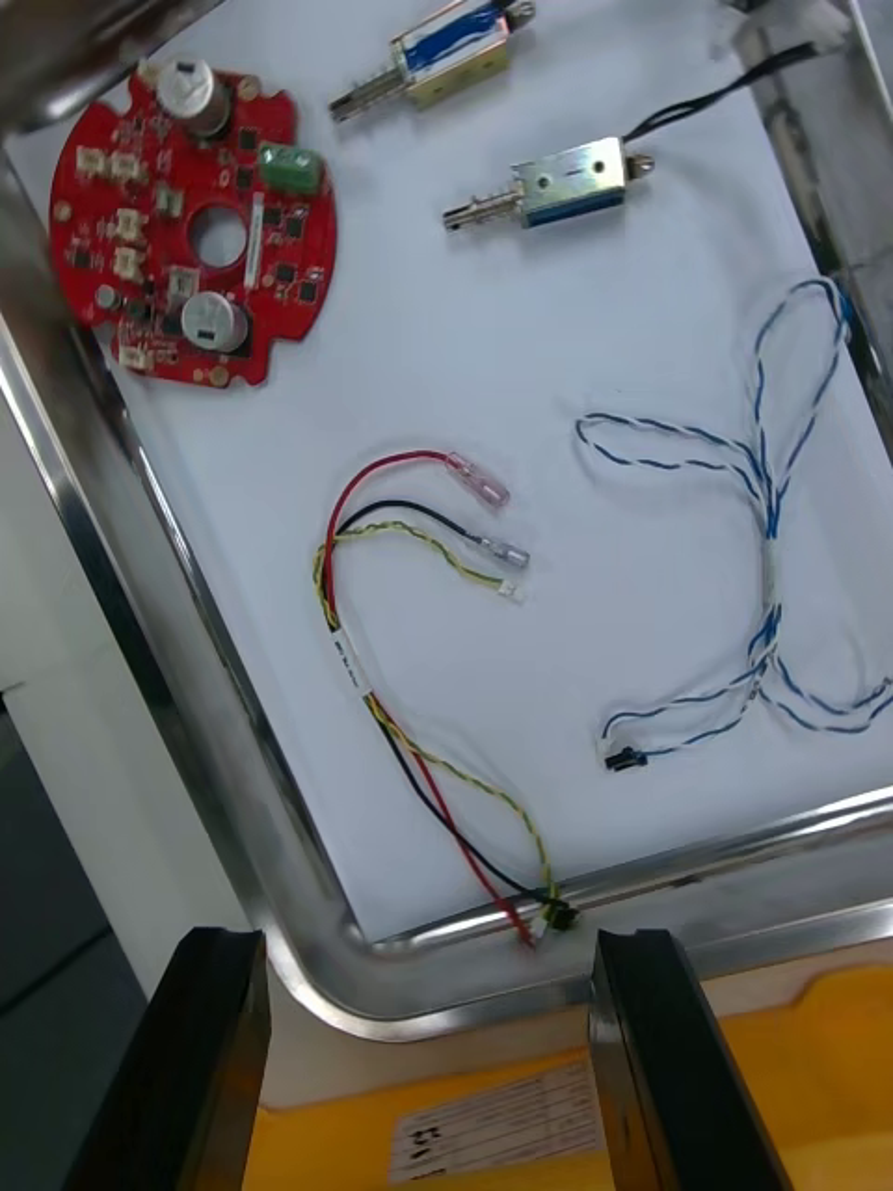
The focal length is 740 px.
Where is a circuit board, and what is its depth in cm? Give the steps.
Location: (121, 213)
Edge pixels: (51, 215), (336, 240)
Span in the image = sqrt((336 - 51)**2 + (240 - 215)**2) = 286 px
True span ~ 9.0 cm
Distance from the camera = focal length * true span / span in the image = 740 * 9.0 / 286 = 23.3 cm
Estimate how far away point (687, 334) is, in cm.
21.0
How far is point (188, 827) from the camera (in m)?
0.279
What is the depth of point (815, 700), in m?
0.221
